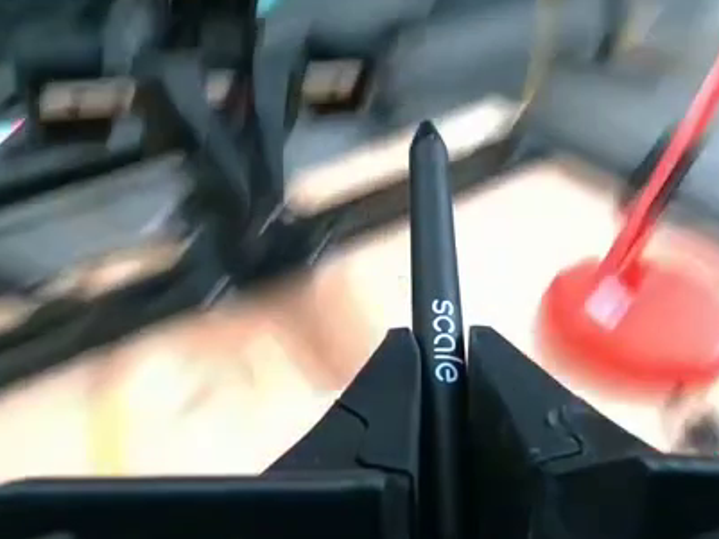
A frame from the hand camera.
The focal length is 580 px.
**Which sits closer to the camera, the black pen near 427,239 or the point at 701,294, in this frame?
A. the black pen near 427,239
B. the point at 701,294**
A

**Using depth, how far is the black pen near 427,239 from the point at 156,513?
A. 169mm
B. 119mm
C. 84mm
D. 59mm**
C

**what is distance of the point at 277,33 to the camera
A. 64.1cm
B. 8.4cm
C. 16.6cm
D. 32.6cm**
D

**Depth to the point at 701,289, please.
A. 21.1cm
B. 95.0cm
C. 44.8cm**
C

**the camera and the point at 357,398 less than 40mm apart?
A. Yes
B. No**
B

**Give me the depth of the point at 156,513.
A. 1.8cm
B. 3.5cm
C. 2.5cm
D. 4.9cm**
B

